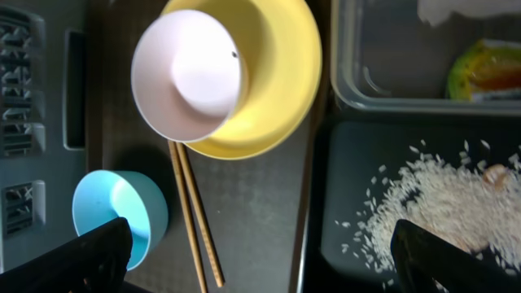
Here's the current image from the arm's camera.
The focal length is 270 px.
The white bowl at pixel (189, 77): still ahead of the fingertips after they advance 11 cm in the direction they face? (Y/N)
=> Y
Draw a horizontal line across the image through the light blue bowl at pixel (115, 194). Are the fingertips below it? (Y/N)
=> Y
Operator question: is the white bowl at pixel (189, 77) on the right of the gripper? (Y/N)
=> N
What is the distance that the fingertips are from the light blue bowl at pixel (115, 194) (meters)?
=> 0.321 m
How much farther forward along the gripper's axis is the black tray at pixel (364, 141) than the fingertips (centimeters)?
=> 15.0 cm
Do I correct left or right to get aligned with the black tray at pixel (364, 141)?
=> right
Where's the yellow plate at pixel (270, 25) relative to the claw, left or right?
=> right
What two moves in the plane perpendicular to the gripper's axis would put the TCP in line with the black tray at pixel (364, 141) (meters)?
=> right: 0.096 m, down: 0.026 m
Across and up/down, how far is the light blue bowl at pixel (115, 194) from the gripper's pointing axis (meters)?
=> left: 0.193 m, down: 0.134 m
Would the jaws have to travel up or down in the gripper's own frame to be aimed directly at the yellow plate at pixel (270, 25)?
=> up
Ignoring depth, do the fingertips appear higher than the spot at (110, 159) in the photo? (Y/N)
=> N
